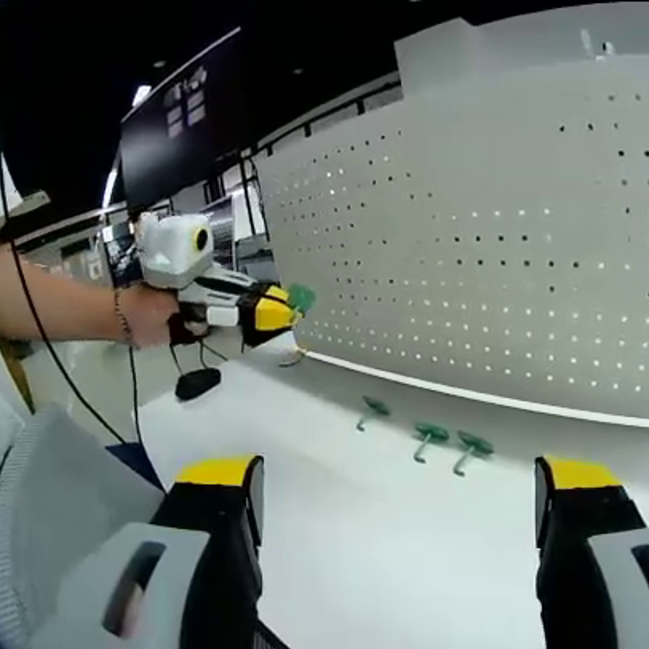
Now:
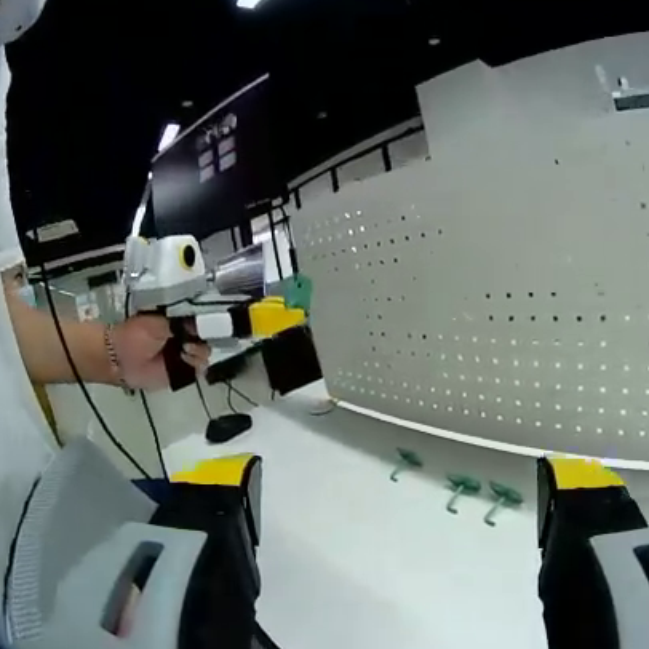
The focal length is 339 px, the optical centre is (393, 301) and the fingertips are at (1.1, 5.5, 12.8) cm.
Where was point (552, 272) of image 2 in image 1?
[525, 218]
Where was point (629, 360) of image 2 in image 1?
[602, 309]
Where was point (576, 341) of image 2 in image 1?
[547, 287]
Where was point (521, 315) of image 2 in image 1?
[491, 260]
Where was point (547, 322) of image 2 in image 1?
[517, 266]
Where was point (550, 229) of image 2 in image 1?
[523, 173]
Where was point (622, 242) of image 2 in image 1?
[598, 189]
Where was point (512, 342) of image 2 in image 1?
[481, 287]
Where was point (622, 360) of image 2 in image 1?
[595, 309]
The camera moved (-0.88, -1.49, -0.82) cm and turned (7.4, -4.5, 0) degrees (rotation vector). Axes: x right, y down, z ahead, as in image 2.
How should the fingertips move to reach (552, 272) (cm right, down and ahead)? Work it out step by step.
Same point in image 1: (525, 218)
Lens distortion: too large to triangulate
Depth by eye ~ 31.6 cm
Right of the camera ~ 16.1 cm
Down from the camera ~ -3.0 cm
Offset = (right, down, depth) - fingertips = (16.1, -3.0, 31.6) - (1.1, 5.5, 12.8) = (15.0, -8.5, 18.8) cm
If I closed now, would that point be between the fingertips? no
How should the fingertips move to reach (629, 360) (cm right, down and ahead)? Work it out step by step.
Same point in image 1: (602, 309)
Lens distortion: too large to triangulate
Depth by eye ~ 27.5 cm
Right of the camera ~ 23.5 cm
Down from the camera ~ 5.8 cm
Offset = (right, down, depth) - fingertips = (23.5, 5.8, 27.5) - (1.1, 5.5, 12.8) = (22.4, 0.3, 14.7) cm
If I closed now, would that point be between the fingertips? no
